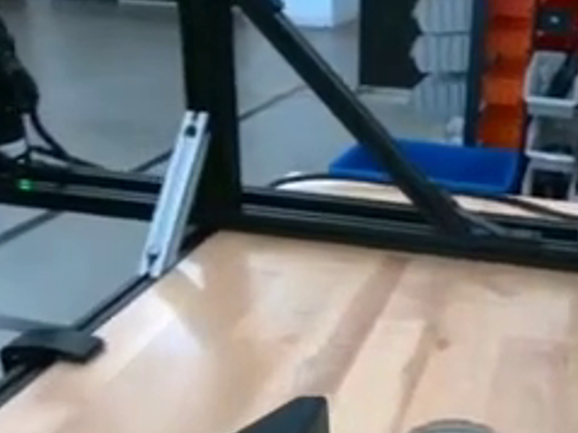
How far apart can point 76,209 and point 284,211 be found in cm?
20.6

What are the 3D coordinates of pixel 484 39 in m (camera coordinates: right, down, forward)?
(0.662, -0.594, 2.618)

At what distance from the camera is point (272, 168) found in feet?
11.82

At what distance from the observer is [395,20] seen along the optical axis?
4.06m

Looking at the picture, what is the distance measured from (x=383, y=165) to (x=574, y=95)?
65.71 inches

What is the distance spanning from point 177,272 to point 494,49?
2211mm

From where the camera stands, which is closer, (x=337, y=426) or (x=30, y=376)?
(x=337, y=426)

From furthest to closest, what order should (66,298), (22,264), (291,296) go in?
(22,264)
(66,298)
(291,296)

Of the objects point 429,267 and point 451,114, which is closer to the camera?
point 429,267

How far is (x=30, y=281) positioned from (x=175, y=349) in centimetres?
227.3

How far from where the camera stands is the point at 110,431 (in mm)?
459

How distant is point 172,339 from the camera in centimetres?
55.7

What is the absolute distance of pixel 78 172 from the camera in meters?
0.84

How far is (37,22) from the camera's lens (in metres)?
5.87

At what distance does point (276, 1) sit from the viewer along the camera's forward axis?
669 millimetres

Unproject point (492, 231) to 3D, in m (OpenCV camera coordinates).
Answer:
(0.176, 0.012, 0.663)

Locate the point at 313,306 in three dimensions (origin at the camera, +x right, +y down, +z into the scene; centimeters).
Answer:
(2.0, 6.8, 59.8)

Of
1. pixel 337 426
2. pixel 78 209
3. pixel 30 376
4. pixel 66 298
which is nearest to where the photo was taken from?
pixel 337 426

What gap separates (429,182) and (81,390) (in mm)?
330

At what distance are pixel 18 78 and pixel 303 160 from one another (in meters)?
2.90

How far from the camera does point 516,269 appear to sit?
650mm

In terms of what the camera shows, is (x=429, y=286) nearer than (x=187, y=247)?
Yes

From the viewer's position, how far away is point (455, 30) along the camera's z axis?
2705 millimetres
